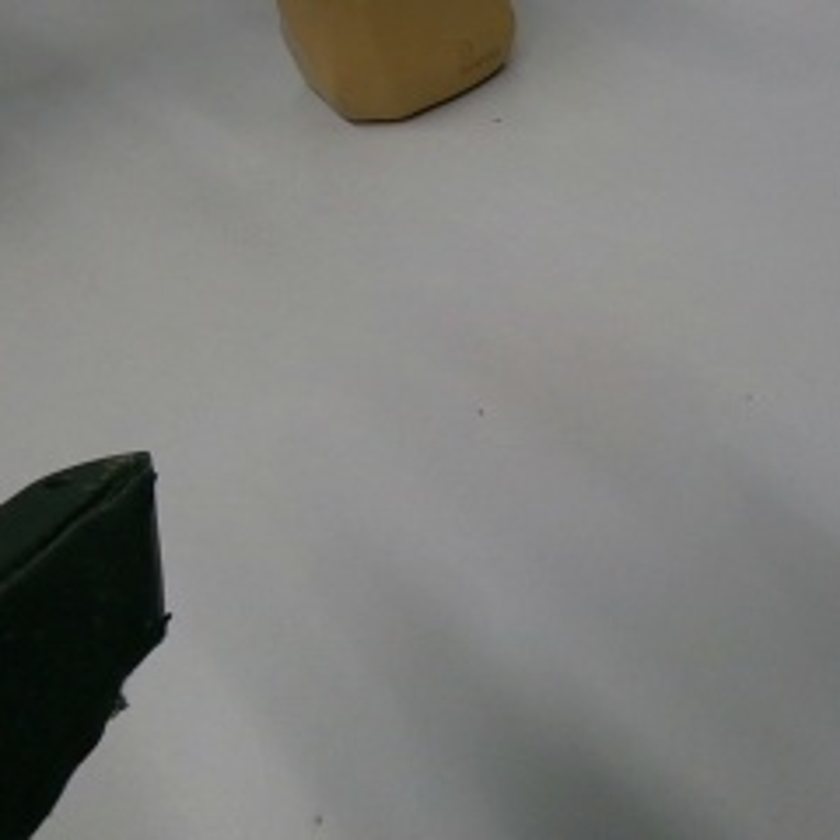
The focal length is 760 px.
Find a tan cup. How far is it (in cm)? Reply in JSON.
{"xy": [390, 54], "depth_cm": 25.4}
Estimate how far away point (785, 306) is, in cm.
19.9
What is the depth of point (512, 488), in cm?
18.0
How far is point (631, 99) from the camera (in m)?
0.26
